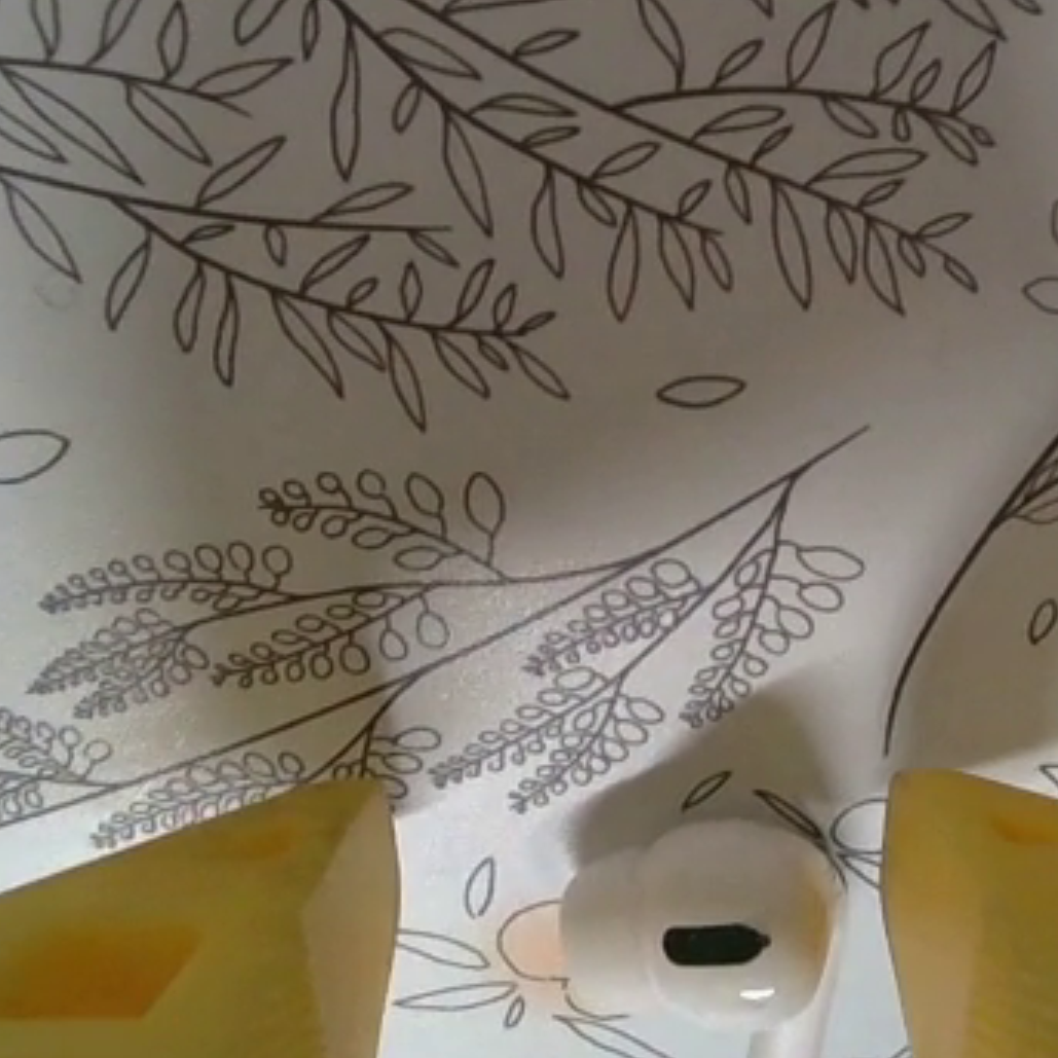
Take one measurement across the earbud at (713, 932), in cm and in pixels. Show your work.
True span: about 2.2 cm
Endpoints: (585, 872), (831, 987)
Span in pixels = sqrt((831 - 585)^2 + (987 - 872)^2) = 272 px
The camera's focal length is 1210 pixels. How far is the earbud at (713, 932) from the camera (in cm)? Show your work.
Depth = focal length * true span / span in pixels = 1210 * 2.2 / 272 = 9.8 cm
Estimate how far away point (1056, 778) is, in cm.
9.9
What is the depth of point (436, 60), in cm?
7.2
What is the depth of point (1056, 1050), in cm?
6.0
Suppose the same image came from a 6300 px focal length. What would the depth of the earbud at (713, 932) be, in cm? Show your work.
Depth = focal length * true span / span in pixels = 6300 * 2.2 / 272 = 51.0 cm
